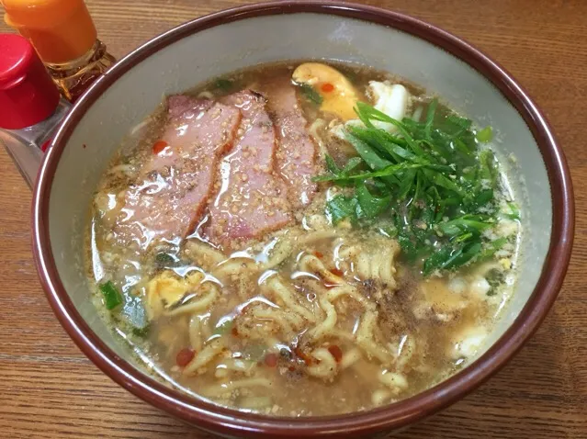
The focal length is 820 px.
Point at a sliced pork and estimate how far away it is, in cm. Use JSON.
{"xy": [248, 178], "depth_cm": 30.7}
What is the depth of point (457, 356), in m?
0.273
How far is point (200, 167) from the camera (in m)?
0.307
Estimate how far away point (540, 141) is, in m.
0.279
